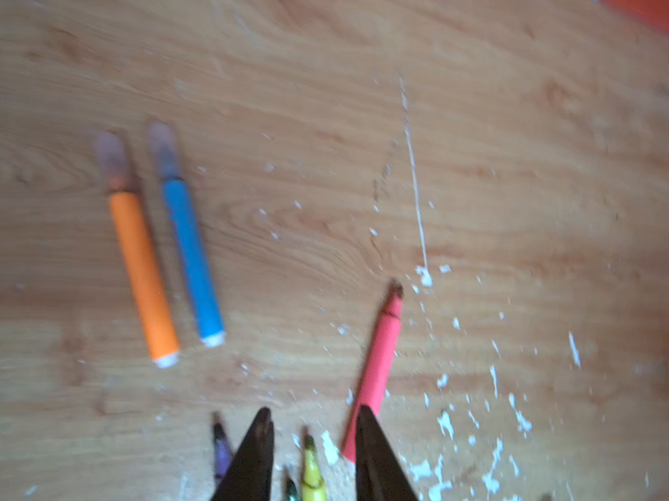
**Question:** Loading items starting from the right side of the image, is the smooth pink-red pen at (x=374, y=381) loaded before or after the orange pen at (x=124, y=199)?
**Answer:** before

**Question:** Coming at the blue pen at (x=163, y=138) from the side opposite the smooth pink-red pen at (x=374, y=381): is that the right or left in the camera image?
**Answer:** left

**Question:** If the orange pen at (x=124, y=199) were slid sideways to the nearer side edge of the photo, which edge would it reach, left or right?
**Answer:** left

**Question:** Pushing a blind up over this picture from the bottom, which disappears first: the orange pen at (x=124, y=199) or the smooth pink-red pen at (x=374, y=381)?
**Answer:** the smooth pink-red pen

**Question:** Were the photo printed and hung upside down on a wall, which of the smooth pink-red pen at (x=374, y=381) or the orange pen at (x=124, y=199) would be seen nearer the ceiling?
**Answer:** the smooth pink-red pen

